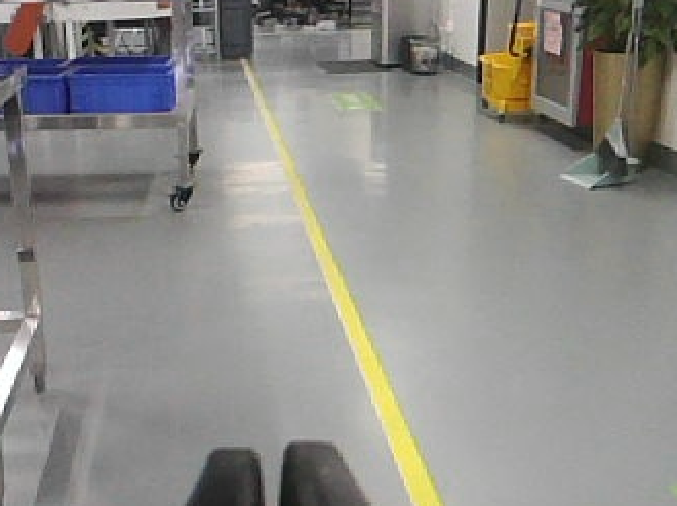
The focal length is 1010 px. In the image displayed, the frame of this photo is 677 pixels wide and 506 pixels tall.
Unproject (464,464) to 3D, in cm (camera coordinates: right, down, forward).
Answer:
(24.9, 41.9, 202.7)

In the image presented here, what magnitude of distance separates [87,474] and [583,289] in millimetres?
1660

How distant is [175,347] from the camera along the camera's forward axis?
2534 millimetres

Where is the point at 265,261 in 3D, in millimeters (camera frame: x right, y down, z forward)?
(-231, 27, 3240)

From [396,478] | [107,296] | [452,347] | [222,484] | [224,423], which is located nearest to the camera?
[222,484]

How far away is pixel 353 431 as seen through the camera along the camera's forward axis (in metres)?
2.155

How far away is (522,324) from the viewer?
276.5 cm

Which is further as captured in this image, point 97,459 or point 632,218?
point 632,218

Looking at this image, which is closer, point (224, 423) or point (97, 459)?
point (97, 459)

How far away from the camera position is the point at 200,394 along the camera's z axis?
2.283 m

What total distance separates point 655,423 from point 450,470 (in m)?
0.504

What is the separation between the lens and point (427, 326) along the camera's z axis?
2.744 metres

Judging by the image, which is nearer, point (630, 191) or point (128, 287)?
point (128, 287)

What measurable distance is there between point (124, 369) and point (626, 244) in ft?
6.060

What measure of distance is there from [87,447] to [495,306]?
4.280 ft

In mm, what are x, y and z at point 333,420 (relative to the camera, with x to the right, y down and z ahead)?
(-10, 367, 2207)

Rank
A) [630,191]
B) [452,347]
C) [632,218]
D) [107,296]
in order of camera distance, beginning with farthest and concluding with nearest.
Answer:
1. [630,191]
2. [632,218]
3. [107,296]
4. [452,347]

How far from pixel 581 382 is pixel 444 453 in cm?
50.4

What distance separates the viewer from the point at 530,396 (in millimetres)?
2330

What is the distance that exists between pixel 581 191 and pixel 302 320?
182.8cm

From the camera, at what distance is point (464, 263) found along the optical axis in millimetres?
3270

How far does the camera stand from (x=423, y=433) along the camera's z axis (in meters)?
2.154

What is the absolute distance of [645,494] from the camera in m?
1.929
